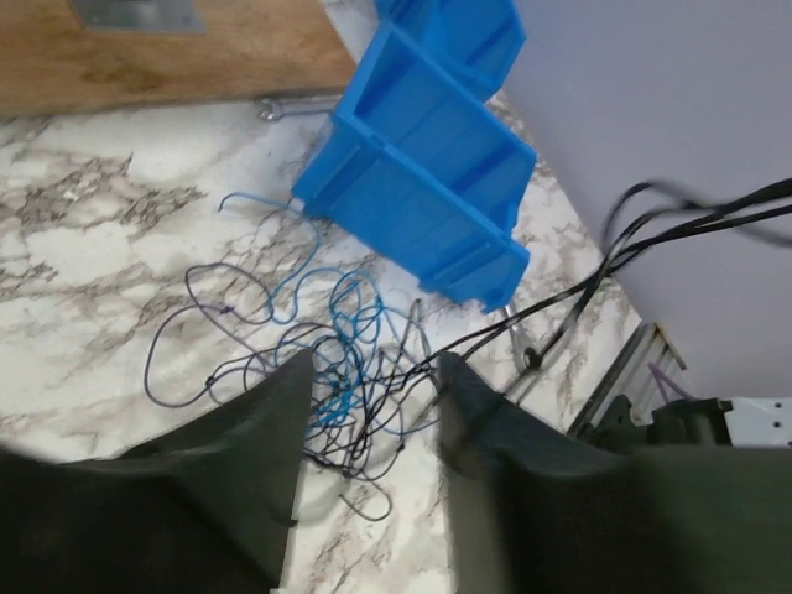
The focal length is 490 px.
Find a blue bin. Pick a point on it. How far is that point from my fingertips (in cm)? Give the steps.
Where the fingertips would meet: at (378, 364), depth: about 14.9 cm
Blue bin: at (418, 172), depth: about 37.0 cm
Ahead = object depth - fingertip depth = 37.0 - 14.9 = 22.1 cm
Right of the fingertips: about 2.1 cm
Down from the fingertips: about -11.8 cm
Distance = sqrt(ahead^2 + right^2 + down^2) = sqrt(22.1^2 + 2.1^2 + (-11.8)^2) = 25.1 cm
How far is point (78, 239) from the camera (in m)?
0.31
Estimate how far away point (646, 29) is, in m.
0.64
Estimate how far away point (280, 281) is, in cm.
39.3
